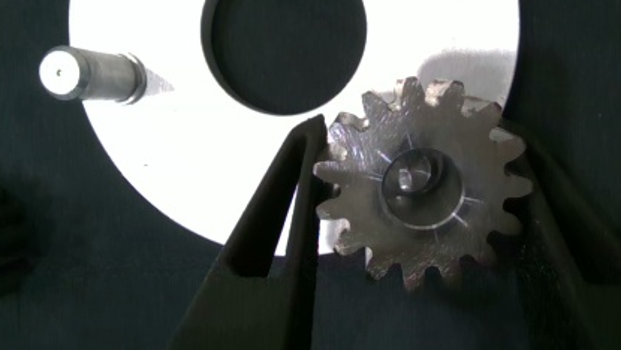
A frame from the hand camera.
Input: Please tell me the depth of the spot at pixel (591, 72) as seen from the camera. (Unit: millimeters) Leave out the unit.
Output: 132
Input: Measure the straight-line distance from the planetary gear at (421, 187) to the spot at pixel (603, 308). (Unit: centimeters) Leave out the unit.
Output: 3.7
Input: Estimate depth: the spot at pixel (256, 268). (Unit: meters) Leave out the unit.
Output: 0.089
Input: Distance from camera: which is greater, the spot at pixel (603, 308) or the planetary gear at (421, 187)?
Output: planetary gear at (421, 187)
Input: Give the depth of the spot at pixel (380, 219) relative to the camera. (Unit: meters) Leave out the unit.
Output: 0.094
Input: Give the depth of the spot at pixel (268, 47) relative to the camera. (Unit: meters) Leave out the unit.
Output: 0.150
